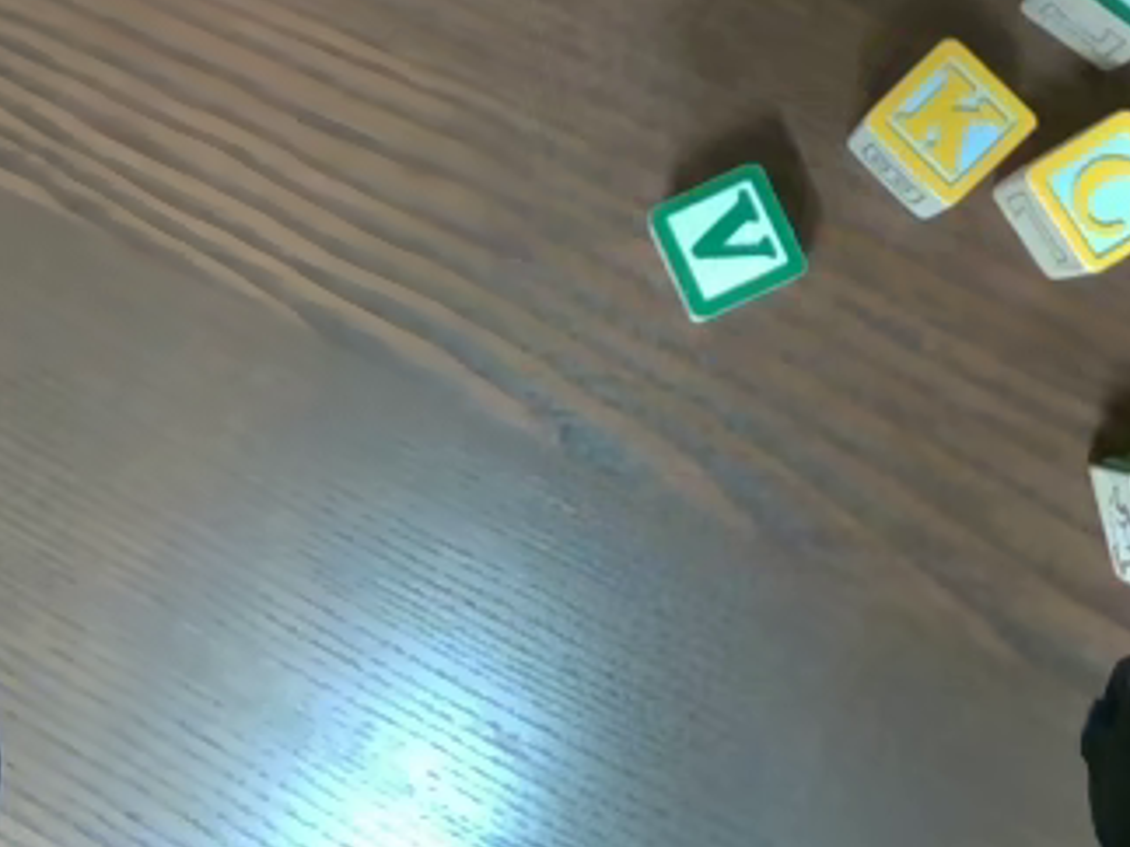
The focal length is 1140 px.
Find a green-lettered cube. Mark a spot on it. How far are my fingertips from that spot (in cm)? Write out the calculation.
Where the fingertips would meet: at (517, 726), depth ≈ 9.5 cm
Green-lettered cube: at (725, 239), depth ≈ 28.0 cm
Forward = object depth - fingertip depth = 28.0 - 9.5 = 18.5 cm
Right of the fingertips ≈ 4.9 cm
Down from the fingertips ≈ -5.4 cm
Distance = √(forward² + right² + down²) = √(18.5² + 4.9² + (-5.4)²) = 19.9 cm
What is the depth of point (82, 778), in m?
0.33
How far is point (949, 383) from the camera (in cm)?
30.2
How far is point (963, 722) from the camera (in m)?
0.30
